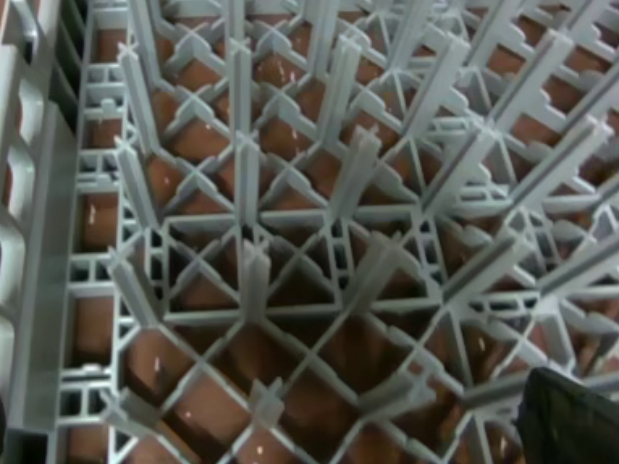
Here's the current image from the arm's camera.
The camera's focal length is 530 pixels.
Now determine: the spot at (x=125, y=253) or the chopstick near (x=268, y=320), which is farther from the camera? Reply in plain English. I don't see a chopstick.
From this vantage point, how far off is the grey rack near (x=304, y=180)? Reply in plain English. The camera sees the grey rack near (x=304, y=180) at a depth of 300 mm.
